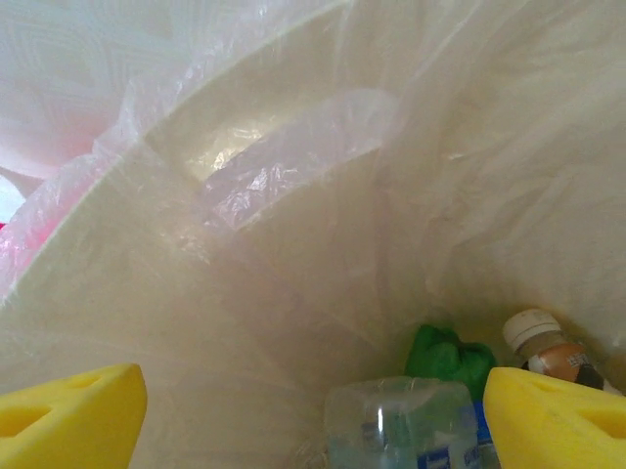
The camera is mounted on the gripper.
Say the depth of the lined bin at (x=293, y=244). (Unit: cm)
Somewhere near 17.3 centimeters.
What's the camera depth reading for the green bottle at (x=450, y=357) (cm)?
It's 26.0 centimeters away.
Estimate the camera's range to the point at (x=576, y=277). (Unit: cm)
It's roughly 18.0 centimeters from the lens.
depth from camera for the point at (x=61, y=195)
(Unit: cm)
12.4 centimeters, roughly.
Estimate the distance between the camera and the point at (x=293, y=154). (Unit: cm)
Around 14.1 centimeters.
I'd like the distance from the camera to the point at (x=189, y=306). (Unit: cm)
About 16.0 centimeters from the camera.
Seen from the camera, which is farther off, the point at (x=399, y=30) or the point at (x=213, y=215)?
The more distant is the point at (x=213, y=215).
